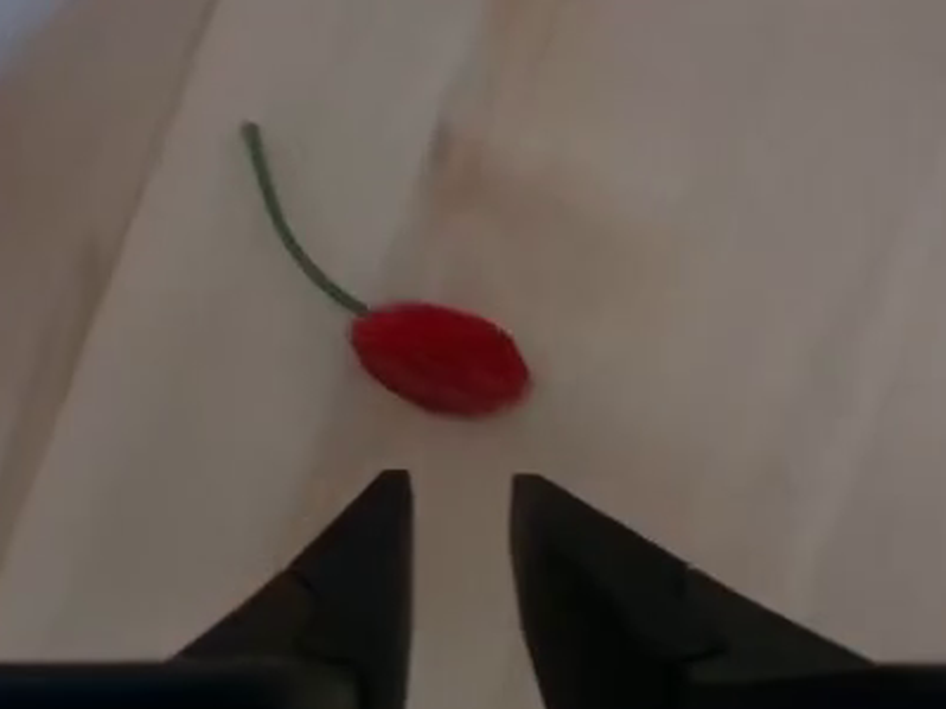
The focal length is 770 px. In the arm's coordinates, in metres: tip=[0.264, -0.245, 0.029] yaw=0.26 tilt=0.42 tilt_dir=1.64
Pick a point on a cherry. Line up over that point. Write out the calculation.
Cherry: at (437, 356)
Going straight down, the gripper lands at: (428, 492)
Error right in the picture ≈ 0.001 m
Error up in the picture ≈ 0.026 m
Picture right, in the arm's axes = (cos(yaw), sin(yaw)) = (cos(0.26), sin(0.26)) = (0.966, 0.257)
Picture up, in the arm's axes = (-sin(yaw), cos(yaw)) = (-0.257, 0.966)
Move = error right × picture right + error up × picture up = 0.001 × (0.966, 0.257) + 0.026 × (-0.257, 0.966) = (-0.006, 0.025) m
New position = tip + move = (0.264, -0.245) + (-0.006, 0.025) = (0.258, -0.220) m
Distance to move = √((-0.006)² + 0.025²) = 0.026 m
Lined up before the move (within 0.02 m)? 0.026 ≥ 0.02, so no
